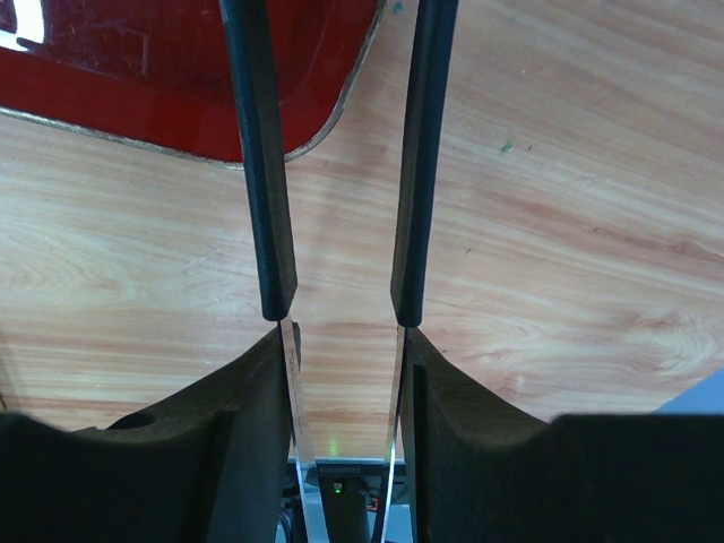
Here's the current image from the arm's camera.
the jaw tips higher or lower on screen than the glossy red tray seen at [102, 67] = lower
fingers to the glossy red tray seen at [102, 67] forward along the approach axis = 5cm
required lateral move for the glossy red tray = left
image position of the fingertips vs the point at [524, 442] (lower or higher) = higher
